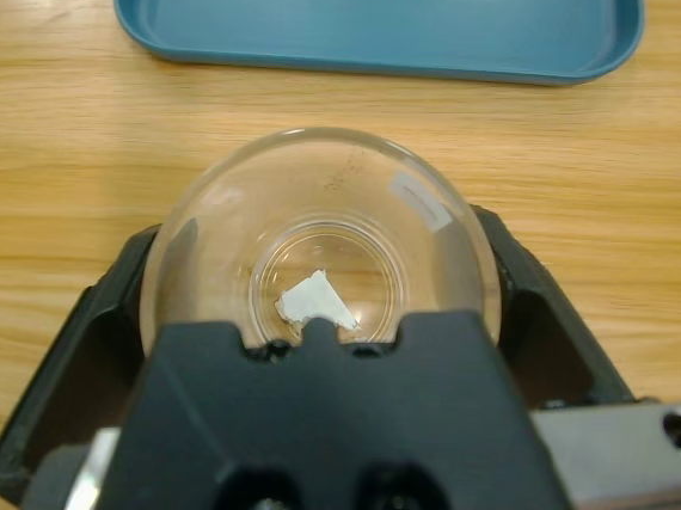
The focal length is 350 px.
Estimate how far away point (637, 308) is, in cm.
14.5
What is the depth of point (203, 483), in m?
0.040
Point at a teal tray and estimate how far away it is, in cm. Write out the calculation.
Position in the image: (382, 2)
Opposite edges: (116, 10), (643, 10)
Span in the image = 643 − 116 = 527 px
Actual span ≈ 23.8 cm
Distance = focal length × actual span ÷ span in the image = 350 × 23.8 ÷ 527 = 15.8 cm
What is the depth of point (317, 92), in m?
0.165
